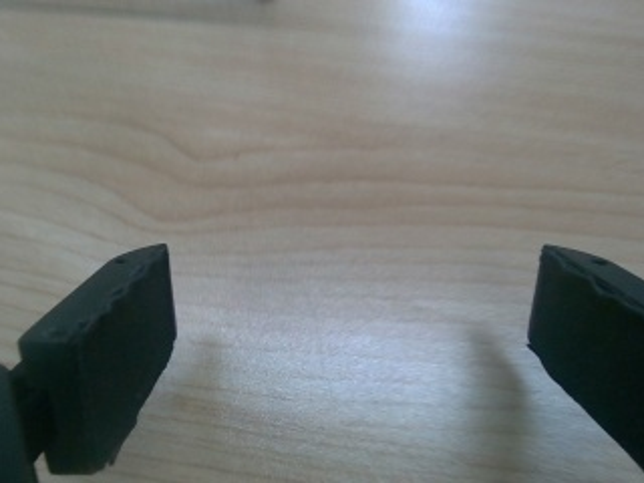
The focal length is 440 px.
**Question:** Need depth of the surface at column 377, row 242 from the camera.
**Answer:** 0.129 m

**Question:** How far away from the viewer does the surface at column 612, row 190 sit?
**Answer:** 0.139 m

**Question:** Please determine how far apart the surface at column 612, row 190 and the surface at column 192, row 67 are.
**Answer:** 0.155 m

